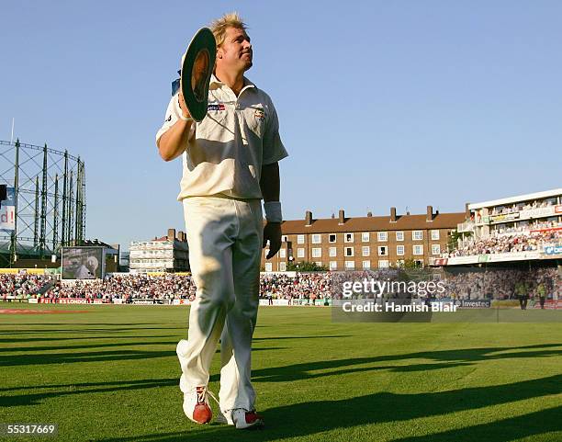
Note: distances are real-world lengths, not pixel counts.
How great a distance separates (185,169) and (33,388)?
319 centimetres

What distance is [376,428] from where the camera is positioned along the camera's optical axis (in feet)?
14.0

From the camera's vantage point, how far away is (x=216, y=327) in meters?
4.66

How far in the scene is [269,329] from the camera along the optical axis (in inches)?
793

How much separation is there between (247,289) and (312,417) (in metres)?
1.01

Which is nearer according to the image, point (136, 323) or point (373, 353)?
point (373, 353)

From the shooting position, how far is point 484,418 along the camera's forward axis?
4.71 metres

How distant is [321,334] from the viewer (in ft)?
56.7

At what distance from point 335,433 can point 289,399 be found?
5.19 ft

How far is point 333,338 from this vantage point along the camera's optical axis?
15.1 m

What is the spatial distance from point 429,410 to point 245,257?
6.13 feet

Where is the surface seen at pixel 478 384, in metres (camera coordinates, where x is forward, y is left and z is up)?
(6.67, -2.01, -1.66)

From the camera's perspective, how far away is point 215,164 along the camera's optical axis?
15.1 feet

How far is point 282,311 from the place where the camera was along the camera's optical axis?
41156 mm

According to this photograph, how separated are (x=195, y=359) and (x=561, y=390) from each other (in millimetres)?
3807

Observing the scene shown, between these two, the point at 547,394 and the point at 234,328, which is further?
the point at 547,394

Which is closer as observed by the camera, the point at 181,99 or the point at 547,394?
the point at 181,99

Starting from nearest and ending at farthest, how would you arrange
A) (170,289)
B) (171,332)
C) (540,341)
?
(540,341)
(171,332)
(170,289)

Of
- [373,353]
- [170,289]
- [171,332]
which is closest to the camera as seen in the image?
[373,353]

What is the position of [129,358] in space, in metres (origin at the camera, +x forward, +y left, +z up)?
(9.95, 2.30, -2.08)

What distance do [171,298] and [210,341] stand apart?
6537 centimetres

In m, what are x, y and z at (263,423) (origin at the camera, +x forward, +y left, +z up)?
(4.36, 0.12, -1.34)

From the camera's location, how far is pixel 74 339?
1522 centimetres
